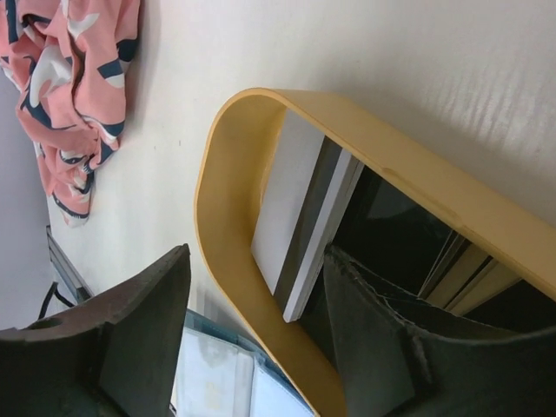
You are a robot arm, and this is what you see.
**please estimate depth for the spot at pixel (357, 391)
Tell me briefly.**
10.0 cm or so.

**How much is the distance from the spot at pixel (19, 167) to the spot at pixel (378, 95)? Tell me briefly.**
About 69.5 cm, straight-line.

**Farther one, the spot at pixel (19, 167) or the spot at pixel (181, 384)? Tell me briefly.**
Looks like the spot at pixel (19, 167).

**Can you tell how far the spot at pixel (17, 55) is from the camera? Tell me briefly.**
32.6 cm or so.

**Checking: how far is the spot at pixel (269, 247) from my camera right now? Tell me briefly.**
Somewhere near 18.1 cm.

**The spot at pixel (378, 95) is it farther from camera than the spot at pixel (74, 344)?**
Yes.

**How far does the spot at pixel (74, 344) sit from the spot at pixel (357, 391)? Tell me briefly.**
About 7.4 cm, straight-line.

